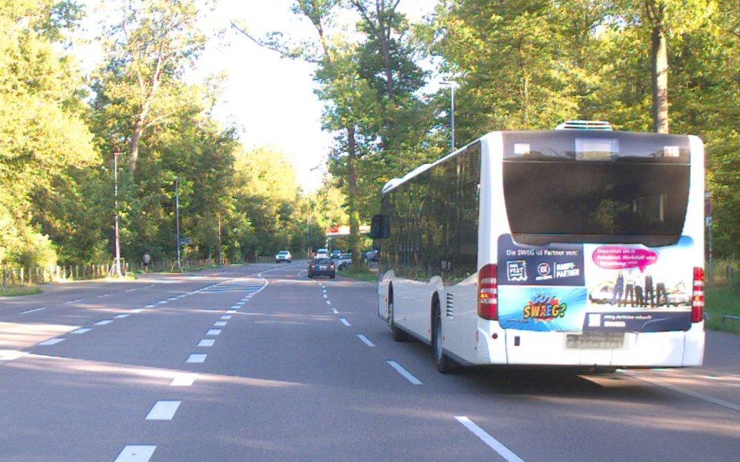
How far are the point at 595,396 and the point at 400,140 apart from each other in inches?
2534

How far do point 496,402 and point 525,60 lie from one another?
42147mm

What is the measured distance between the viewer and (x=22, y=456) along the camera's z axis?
844cm

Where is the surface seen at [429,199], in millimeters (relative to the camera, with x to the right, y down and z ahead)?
(876, -451, 16883)

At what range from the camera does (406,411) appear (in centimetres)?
1135

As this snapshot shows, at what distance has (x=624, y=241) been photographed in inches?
465

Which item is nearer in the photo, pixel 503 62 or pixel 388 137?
pixel 503 62

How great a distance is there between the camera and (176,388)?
13.0 m

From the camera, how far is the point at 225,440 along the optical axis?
9401mm

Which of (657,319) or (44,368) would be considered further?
(44,368)

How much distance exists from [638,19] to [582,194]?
156 ft

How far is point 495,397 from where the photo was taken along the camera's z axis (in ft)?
41.9

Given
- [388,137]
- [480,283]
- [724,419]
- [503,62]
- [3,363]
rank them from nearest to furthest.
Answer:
[724,419], [480,283], [3,363], [503,62], [388,137]

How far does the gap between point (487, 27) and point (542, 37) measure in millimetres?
5413

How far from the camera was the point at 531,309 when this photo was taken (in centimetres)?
1175

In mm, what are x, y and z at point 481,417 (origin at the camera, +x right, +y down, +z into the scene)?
(1081, 1726, 11018)

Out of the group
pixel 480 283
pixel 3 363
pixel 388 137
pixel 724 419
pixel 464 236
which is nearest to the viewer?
pixel 724 419

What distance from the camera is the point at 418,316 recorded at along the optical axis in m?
18.0

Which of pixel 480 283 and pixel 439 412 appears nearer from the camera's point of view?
pixel 439 412

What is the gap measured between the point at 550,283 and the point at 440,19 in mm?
58879

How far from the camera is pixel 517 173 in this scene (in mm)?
11761

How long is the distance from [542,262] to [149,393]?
454 cm

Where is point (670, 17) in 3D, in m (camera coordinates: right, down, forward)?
(13.78, -9.35, 53.10)
